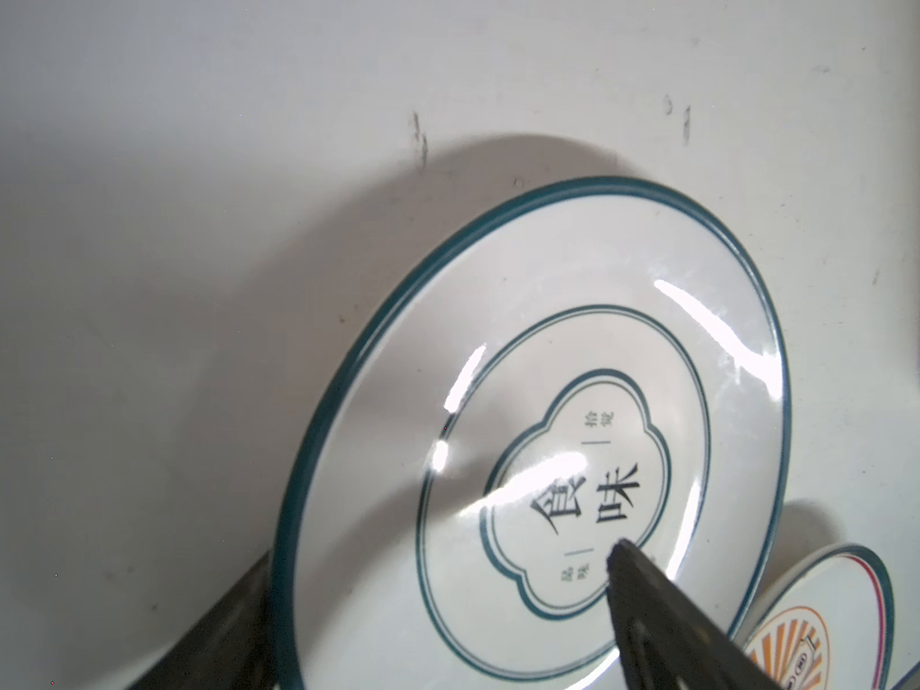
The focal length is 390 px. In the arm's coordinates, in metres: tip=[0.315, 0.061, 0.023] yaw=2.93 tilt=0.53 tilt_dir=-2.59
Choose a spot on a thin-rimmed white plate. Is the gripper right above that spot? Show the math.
Thin-rimmed white plate: at (553, 406)
Going straight down, the gripper lands at: (433, 540)
Offset right in the image ≈ 0.038 m
Offset up in the image ≈ 0.030 m
Image right, in the arm's axes = (cos(yaw), sin(yaw)) = (cos(2.93), sin(2.93)) = (-0.978, 0.210)
Image up, in the arm's axes = (-sin(yaw), cos(yaw)) = (-0.210, -0.978)
Move = offset right × image right + offset up × image up = 0.038 × (-0.978, 0.210) + 0.030 × (-0.210, -0.978) = (-0.043, -0.021) m
Target = tip + move = (0.315, 0.061) + (-0.043, -0.021) = (0.272, 0.040) m
Length of the move = √((-0.043)² + (-0.021)²) = 0.048 m
Lined up (within 0.02 m)? 0.048 ≥ 0.02, so no
